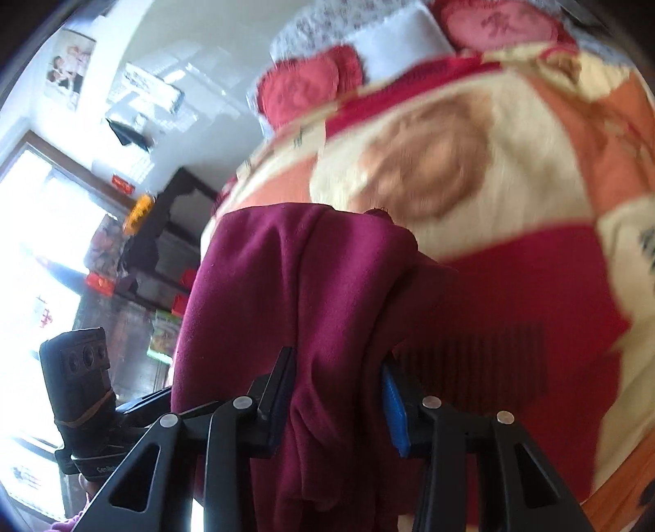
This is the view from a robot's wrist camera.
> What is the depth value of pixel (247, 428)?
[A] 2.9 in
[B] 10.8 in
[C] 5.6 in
[A]
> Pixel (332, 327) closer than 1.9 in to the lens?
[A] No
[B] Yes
[A]
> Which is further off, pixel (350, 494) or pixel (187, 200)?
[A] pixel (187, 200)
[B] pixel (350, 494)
[A]
